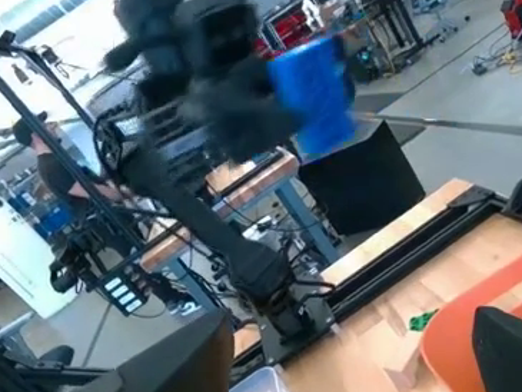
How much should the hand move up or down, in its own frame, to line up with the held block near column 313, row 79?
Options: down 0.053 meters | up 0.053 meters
up 0.053 meters

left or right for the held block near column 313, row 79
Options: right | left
left

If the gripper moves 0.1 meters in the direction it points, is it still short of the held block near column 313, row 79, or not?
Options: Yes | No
Yes

